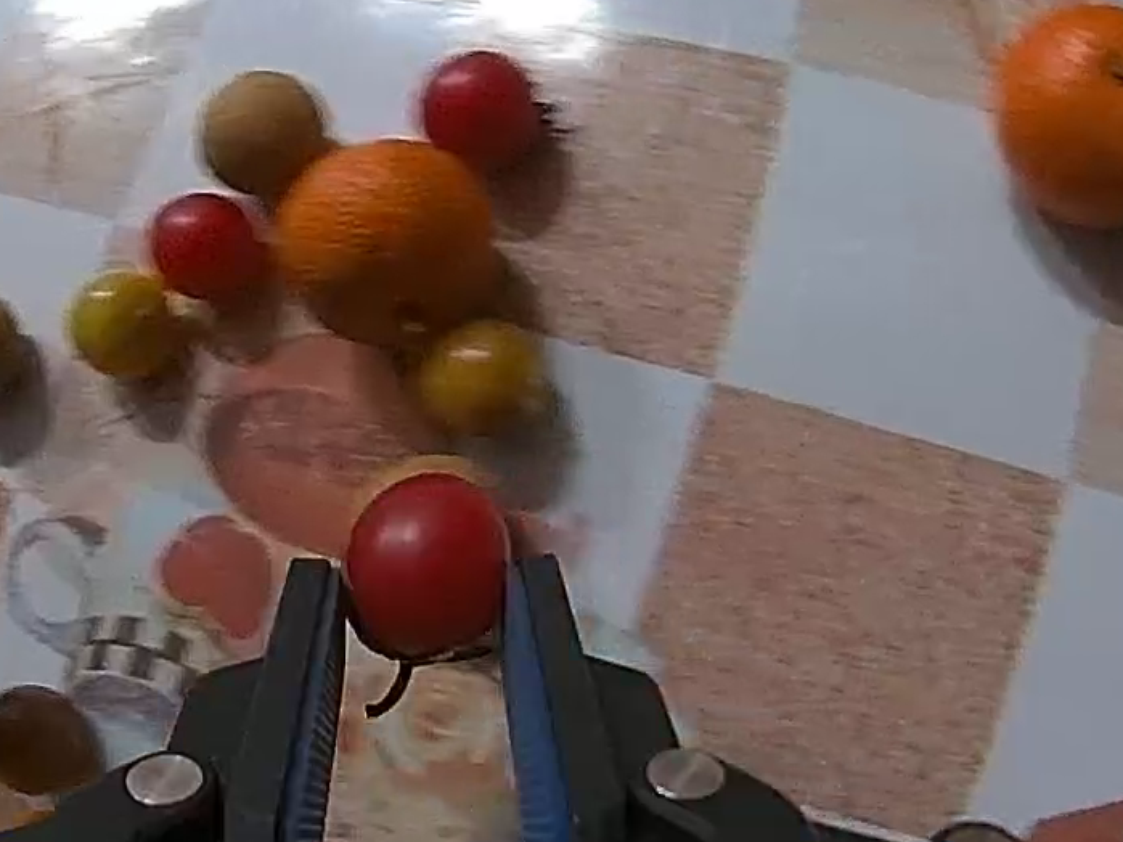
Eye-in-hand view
[request] If depth is the z coordinate along the optical axis, pointing away from the lens, is the depth of the red tomato seen at (203, 243) lower than that of the large orange seen at (1096, 119)?
[reply] no
[request] If the large orange seen at (1096, 119) were pushed straight toward the red tomato seen at (203, 243), which way would it move from the camera's view, right or left?
[reply] left
[request] If a point cloud filter discards everything nearer than a cutoff distance, which of the red tomato seen at (203, 243) or the large orange seen at (1096, 119) could survive while the other is cut?
[reply] the red tomato
[request] To widen the gap between the red tomato seen at (203, 243) and the large orange seen at (1096, 119) by nudging only the large orange seen at (1096, 119), which side of the large orange seen at (1096, 119) do you touch, left or right, in the camera's view?
[reply] left
